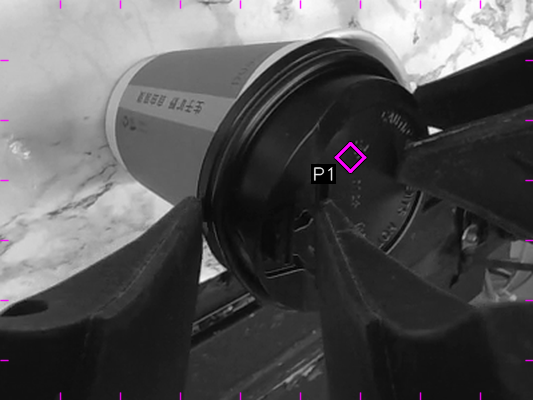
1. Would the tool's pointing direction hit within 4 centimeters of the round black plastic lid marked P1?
yes
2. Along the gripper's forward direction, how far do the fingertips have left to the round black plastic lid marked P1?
Estimated 1.6 centimeters.
